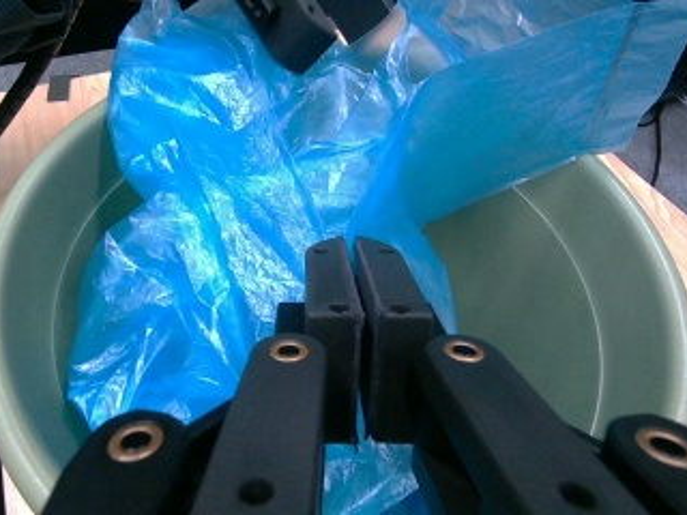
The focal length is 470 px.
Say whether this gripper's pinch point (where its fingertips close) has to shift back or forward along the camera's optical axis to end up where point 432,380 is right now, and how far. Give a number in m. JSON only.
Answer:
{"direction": "back", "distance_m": 0.045}

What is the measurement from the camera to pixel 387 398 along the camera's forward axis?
0.080m

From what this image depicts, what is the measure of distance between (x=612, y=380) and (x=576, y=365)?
0.018 metres

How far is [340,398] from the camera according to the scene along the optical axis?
0.262ft

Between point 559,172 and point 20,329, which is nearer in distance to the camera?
point 20,329

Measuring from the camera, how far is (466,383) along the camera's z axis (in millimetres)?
65

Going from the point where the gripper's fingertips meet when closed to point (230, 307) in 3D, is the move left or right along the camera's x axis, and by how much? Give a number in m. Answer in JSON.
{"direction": "left", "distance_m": 0.031}

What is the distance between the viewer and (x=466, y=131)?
140 mm

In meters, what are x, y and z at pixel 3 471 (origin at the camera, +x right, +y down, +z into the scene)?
(-0.205, 0.129, 0.262)

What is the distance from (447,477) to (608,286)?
13.6 cm

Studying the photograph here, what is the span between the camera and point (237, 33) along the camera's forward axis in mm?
167

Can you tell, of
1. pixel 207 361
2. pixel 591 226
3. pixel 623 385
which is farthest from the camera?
pixel 591 226

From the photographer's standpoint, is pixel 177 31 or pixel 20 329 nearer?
pixel 20 329

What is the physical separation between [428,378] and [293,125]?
118 millimetres

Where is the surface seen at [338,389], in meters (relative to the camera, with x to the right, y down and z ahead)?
(-0.001, 0.022, 0.080)

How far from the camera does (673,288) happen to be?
0.504 feet

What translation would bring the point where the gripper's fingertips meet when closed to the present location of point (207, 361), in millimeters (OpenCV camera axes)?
(-36, 22, 12)

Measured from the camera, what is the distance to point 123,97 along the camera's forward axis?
0.517 feet

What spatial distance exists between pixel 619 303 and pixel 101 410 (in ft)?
0.553

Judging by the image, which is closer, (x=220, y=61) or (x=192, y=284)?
(x=192, y=284)

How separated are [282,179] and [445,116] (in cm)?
5.6

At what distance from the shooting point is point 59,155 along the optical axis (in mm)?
156

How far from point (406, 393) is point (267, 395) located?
0.091 ft

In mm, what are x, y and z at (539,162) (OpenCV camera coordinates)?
(72, -35, 179)

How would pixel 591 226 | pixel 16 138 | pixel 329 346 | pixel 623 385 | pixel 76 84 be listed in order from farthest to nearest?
pixel 76 84, pixel 16 138, pixel 591 226, pixel 623 385, pixel 329 346

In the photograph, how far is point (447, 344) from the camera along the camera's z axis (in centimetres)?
7.4

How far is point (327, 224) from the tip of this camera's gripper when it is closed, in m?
0.039
